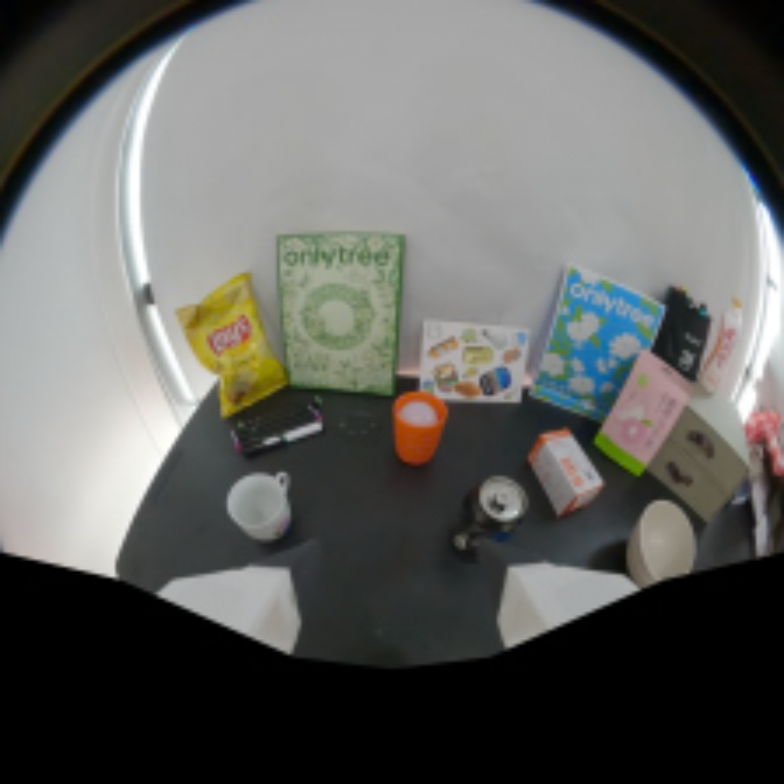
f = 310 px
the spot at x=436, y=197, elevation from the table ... 35.6 cm
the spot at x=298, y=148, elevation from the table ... 44.3 cm
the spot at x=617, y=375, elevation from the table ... 12.0 cm
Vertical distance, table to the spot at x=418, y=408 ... 8.2 cm
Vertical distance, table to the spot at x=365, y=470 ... 0.0 cm
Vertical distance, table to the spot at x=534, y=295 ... 20.9 cm
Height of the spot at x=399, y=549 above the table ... 0.0 cm
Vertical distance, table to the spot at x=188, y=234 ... 32.4 cm
